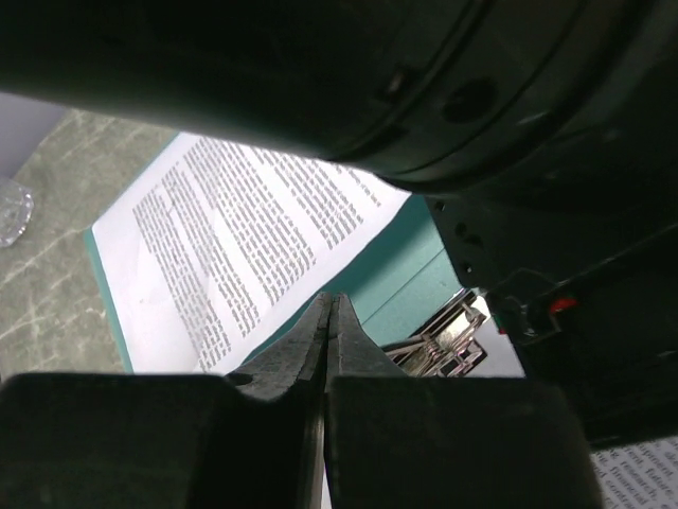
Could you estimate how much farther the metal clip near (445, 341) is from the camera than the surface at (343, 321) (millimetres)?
78 millimetres.
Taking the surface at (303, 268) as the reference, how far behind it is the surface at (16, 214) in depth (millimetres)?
165 millimetres.
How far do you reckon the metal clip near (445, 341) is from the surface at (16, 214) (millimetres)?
433 millimetres.
